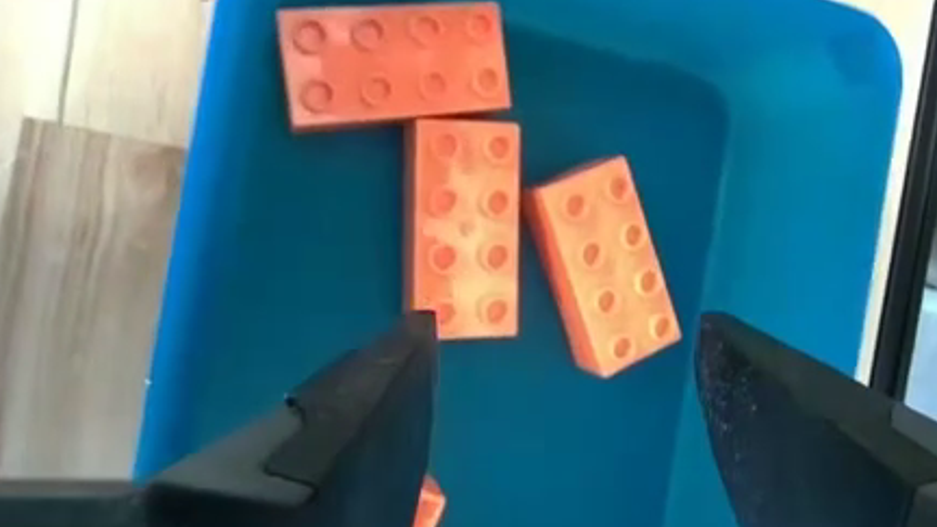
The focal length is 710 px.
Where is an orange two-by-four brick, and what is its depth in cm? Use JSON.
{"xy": [387, 63], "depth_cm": 19.8}
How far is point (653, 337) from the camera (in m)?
0.227
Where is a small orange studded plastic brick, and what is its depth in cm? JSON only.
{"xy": [463, 152], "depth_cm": 20.6}
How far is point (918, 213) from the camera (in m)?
0.303
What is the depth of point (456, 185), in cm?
20.7
